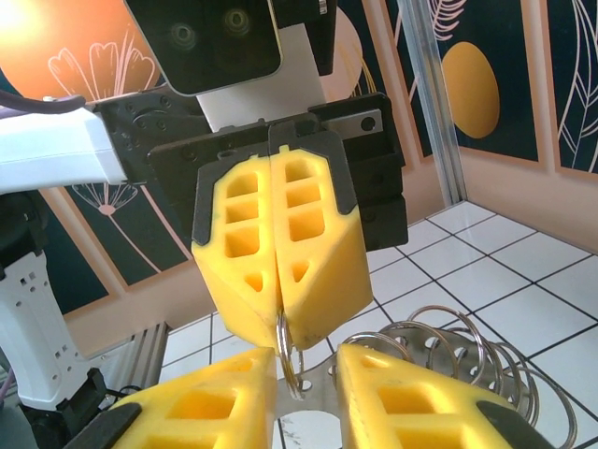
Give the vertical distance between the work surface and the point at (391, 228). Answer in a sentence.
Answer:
Measured up from the work surface, the point at (391, 228) is at 305 millimeters.
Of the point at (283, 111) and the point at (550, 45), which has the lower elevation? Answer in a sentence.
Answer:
Of the point at (283, 111) and the point at (550, 45), the point at (550, 45) is lower.
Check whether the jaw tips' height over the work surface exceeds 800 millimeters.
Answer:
Nope.
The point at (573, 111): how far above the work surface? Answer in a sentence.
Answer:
The point at (573, 111) is 199 millimeters above the work surface.
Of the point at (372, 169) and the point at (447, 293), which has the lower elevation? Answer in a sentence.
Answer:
The one that's lower is the point at (447, 293).
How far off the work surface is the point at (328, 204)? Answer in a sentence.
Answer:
Measured up from the work surface, the point at (328, 204) is at 345 millimeters.
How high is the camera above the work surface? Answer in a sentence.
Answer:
The camera is 383 millimeters above the work surface.
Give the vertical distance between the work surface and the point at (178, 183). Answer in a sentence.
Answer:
Measured up from the work surface, the point at (178, 183) is at 359 millimeters.
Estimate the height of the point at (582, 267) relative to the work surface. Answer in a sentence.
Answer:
Measured up from the work surface, the point at (582, 267) is at 0 millimeters.
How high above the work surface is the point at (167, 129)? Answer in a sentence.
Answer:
The point at (167, 129) is 378 millimeters above the work surface.
